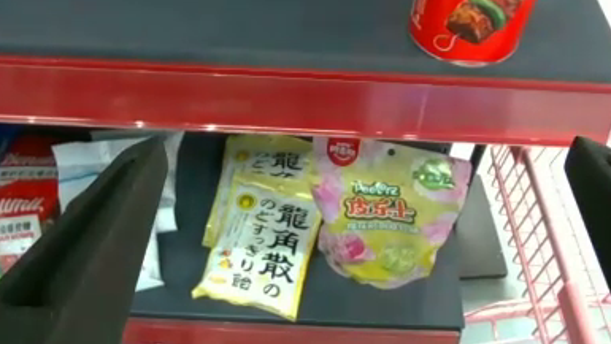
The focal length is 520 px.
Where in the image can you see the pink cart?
(535, 284)

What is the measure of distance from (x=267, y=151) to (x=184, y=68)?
0.462 m

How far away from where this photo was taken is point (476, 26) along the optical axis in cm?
27.4

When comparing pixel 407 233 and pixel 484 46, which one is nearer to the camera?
pixel 484 46

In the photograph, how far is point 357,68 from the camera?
297 millimetres

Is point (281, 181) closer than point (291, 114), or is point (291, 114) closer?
point (291, 114)

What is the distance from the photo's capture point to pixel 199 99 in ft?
1.005

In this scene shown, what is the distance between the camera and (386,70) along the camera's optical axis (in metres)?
0.297

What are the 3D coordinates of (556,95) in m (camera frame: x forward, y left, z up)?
(0.299, -0.146, 0.044)

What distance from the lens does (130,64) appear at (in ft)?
0.987

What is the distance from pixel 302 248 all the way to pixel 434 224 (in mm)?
179

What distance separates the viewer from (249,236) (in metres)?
0.669

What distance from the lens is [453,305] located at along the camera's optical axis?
2.111 feet

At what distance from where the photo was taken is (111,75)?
0.303m

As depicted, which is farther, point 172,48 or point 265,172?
point 265,172

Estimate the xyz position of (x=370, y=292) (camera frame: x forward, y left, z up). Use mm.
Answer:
(652, -81, -151)

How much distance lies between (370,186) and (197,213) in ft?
0.884

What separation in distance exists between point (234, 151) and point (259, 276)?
20.4 centimetres
